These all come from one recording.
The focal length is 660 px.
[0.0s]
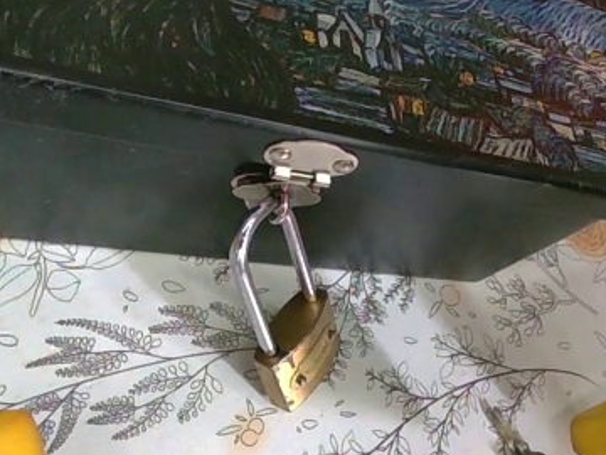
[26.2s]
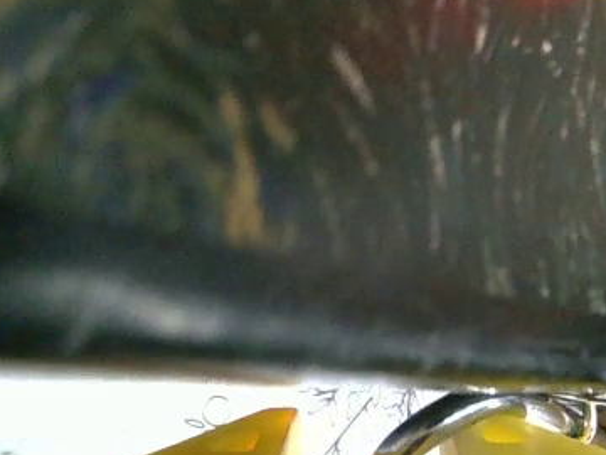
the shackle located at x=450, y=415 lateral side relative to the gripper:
right
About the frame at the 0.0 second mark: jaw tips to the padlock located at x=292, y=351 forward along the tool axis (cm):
7.8
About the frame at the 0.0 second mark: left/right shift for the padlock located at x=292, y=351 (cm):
2.0 left
